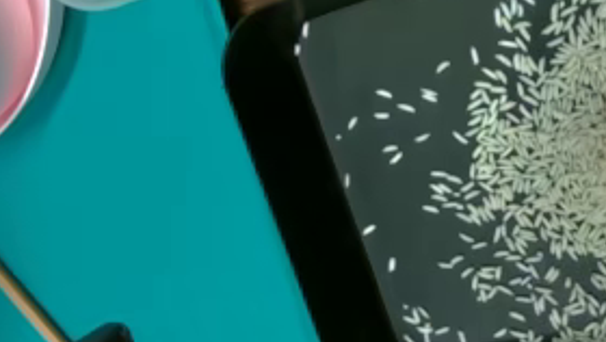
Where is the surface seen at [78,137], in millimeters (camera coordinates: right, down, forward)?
(-102, -16, 339)

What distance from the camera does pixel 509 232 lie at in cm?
26.7

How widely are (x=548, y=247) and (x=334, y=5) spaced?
123mm

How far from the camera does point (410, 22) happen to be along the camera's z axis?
25.5 cm

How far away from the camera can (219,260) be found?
12.98 inches

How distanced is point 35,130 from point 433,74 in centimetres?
19.6

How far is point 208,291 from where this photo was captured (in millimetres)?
339

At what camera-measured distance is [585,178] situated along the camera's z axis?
0.25 m

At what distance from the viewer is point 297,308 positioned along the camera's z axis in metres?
0.32

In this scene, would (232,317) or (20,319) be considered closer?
(232,317)

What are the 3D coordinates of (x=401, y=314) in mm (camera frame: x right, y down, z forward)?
(42, 60, 301)

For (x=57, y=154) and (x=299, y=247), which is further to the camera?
(x=57, y=154)

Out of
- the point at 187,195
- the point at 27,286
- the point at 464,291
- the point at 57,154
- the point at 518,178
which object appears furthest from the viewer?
the point at 27,286

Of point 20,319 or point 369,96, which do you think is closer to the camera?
point 369,96

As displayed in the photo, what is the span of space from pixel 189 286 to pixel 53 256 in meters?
0.08

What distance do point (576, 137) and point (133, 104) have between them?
0.623 ft

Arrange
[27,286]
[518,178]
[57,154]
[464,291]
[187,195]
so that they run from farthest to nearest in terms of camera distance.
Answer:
[27,286], [57,154], [187,195], [464,291], [518,178]

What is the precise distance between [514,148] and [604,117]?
0.114ft

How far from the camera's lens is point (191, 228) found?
1.085 feet

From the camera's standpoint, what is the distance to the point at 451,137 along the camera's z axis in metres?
0.26

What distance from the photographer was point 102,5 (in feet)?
0.61

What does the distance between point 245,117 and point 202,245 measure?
3.52 inches

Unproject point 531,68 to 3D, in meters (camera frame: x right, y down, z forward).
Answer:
(0.082, -0.037, 0.243)
